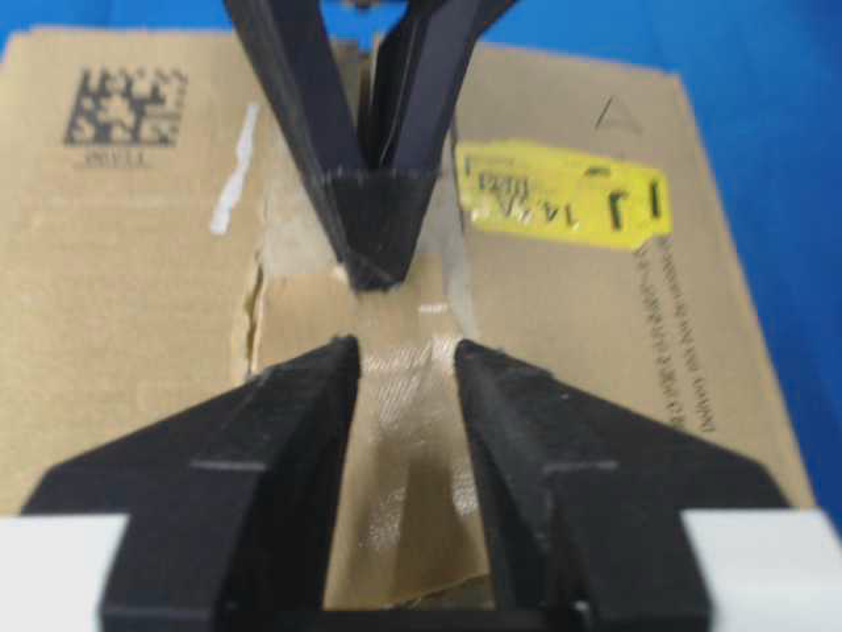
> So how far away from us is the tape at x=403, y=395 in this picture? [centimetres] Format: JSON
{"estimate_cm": 18.8}
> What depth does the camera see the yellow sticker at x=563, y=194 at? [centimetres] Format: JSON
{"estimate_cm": 23.2}
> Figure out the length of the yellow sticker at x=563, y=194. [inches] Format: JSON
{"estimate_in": 2.3}
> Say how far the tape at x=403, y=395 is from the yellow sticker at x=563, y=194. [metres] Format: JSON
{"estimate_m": 0.081}
